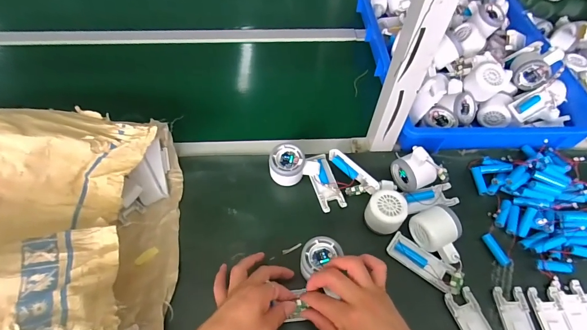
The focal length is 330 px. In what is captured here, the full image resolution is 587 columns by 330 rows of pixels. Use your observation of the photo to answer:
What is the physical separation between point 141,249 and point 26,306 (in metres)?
0.17

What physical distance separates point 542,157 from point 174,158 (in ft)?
2.09

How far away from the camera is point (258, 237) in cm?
52.8

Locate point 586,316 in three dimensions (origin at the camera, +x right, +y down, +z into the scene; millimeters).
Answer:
(410, 212, 467)

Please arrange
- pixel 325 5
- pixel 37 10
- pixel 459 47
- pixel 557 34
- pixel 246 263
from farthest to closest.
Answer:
pixel 37 10
pixel 325 5
pixel 557 34
pixel 459 47
pixel 246 263

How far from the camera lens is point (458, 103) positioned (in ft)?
2.00

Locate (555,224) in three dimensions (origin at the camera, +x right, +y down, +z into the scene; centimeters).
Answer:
(42.1, 9.5, 53.6)

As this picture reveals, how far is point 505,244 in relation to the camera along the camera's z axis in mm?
514

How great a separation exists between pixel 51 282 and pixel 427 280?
0.48 m

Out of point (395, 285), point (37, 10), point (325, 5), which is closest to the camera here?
point (395, 285)

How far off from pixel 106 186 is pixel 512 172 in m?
0.65

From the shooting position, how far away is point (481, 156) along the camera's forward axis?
62.2 centimetres

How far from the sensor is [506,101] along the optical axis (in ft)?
2.03

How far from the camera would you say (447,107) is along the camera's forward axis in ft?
2.00

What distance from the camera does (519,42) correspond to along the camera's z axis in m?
0.71

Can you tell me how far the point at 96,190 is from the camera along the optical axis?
0.46 metres

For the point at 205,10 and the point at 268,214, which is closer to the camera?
the point at 268,214

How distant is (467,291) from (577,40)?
0.69 m

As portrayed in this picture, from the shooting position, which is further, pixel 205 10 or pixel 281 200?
pixel 205 10

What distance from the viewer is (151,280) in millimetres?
482

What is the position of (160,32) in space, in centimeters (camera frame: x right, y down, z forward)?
(-41.3, -41.1, 103.8)

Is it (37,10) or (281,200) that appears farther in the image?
(37,10)

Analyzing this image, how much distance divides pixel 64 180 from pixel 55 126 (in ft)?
0.24
